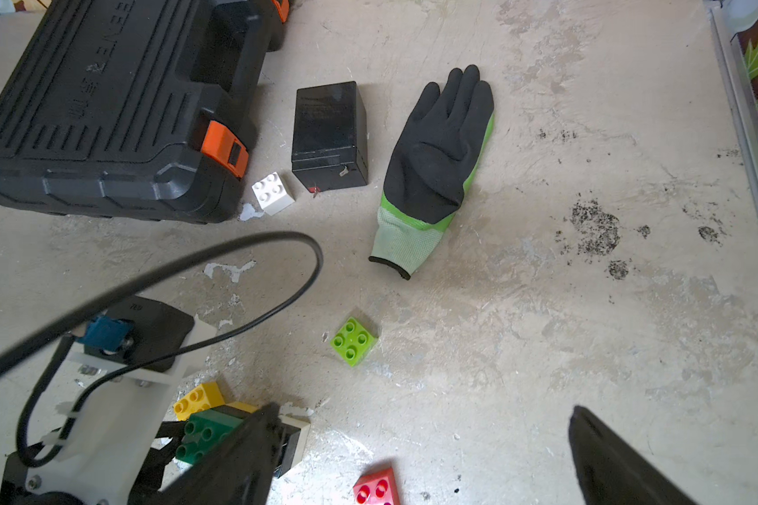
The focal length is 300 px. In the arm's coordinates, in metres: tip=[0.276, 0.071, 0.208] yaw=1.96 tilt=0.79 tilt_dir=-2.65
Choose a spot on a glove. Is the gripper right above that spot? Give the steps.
Glove: at (437, 161)
Going straight down, the gripper lands at: (440, 383)
Error right in the picture ≈ 0.000 m
Error up in the picture ≈ 0.206 m
Picture right, in the arm's axes = (cos(yaw), sin(yaw)) = (cos(1.96), sin(1.96)) = (-0.379, 0.925)
Picture up, in the arm's axes = (-sin(yaw), cos(yaw)) = (-0.925, -0.379)
Move = error right × picture right + error up × picture up = 0.000 × (-0.379, 0.925) + 0.206 × (-0.925, -0.379) = (-0.191, -0.078) m
Goal = tip + move = (0.276, 0.071) + (-0.191, -0.078) = (0.085, -0.007) m
Distance to move = √((-0.191)² + (-0.078)²) = 0.206 m
Lined up (within 0.02 m)? 0.206 ≥ 0.02, so no
